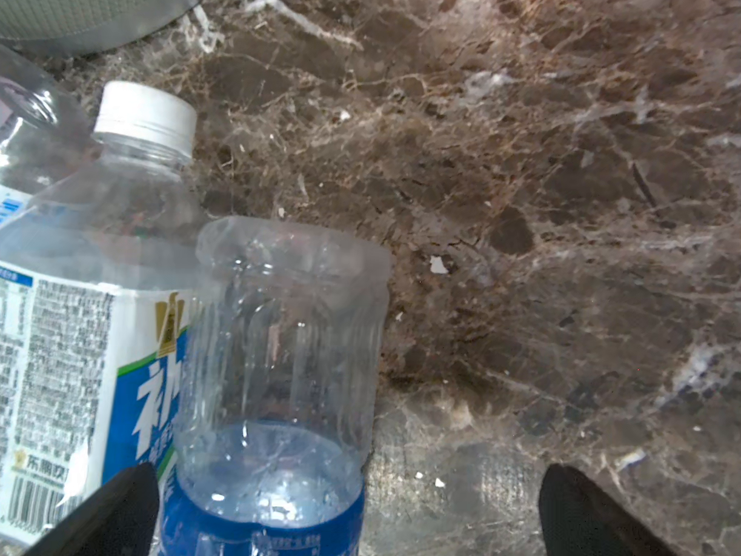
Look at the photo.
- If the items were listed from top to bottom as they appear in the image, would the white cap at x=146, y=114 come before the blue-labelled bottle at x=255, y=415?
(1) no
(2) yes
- 2
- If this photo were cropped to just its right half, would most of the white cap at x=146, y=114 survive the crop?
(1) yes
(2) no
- 2
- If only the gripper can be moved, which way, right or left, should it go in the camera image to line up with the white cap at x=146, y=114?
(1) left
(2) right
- 1
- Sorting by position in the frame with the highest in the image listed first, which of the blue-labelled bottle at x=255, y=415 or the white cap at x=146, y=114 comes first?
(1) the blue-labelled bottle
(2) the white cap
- 2
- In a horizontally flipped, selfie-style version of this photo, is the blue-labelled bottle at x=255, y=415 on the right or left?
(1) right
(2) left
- 1
